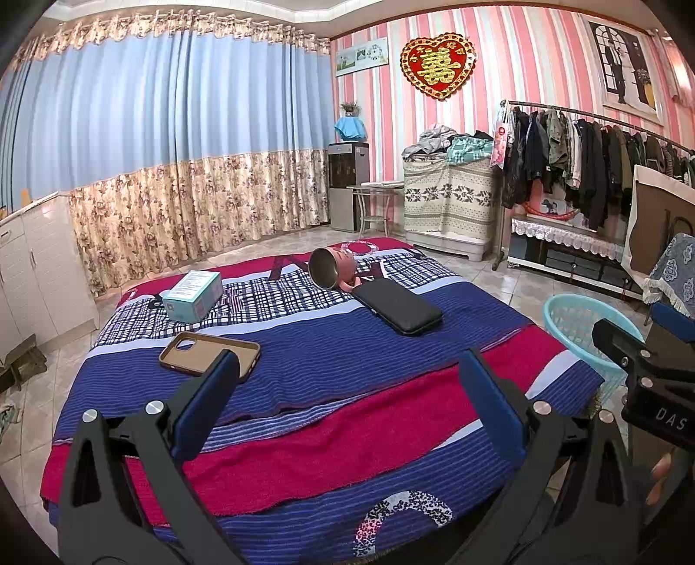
For this image, is the black wallet at column 398, row 307 less than 0.6 feet away from the camera? Return a boolean.
False

What's the extra depth of the spot at column 314, row 158 beyond the spot at column 418, row 224 in feet? Use a full sentence.
The depth of the spot at column 314, row 158 exceeds that of the spot at column 418, row 224 by 2.1 feet.

The spot at column 352, row 199 is further than the spot at column 363, row 411 by how much in feet? Use a full sentence.
The depth gap between the spot at column 363, row 411 and the farther spot at column 352, row 199 is 8.7 feet.

Which is at less depth: the spot at column 252, row 298 or the spot at column 315, row 53? Use a full sentence.
Of the spot at column 252, row 298 and the spot at column 315, row 53, the one in front from the camera's view is the spot at column 252, row 298.

Range to the spot at column 316, row 118 in feet? Use a full sentence.
The spot at column 316, row 118 sits 9.2 feet from the camera.

If you stretched a string from the spot at column 352, row 199 straight to the black wallet at column 398, row 307, how long would it be in feet? Use a full sentence.
The actual distance between the spot at column 352, row 199 and the black wallet at column 398, row 307 is close to 8.6 feet.

Give an estimate of the distance between the spot at column 363, row 411 and the spot at column 252, row 298. I need it in feet. Use a full sentence.
The spot at column 363, row 411 and the spot at column 252, row 298 sit about 1.0 feet from each other.

